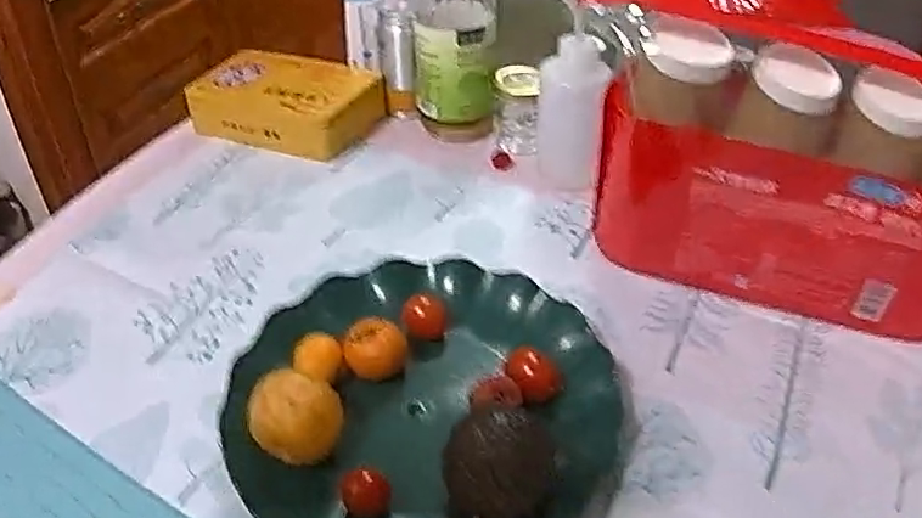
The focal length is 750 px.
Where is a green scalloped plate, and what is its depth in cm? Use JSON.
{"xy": [398, 420], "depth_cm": 44.7}
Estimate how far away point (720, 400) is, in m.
0.459
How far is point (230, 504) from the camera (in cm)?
41.5
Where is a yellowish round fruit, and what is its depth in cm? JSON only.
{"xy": [297, 415], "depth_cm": 39.8}
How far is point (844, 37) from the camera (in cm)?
36.5
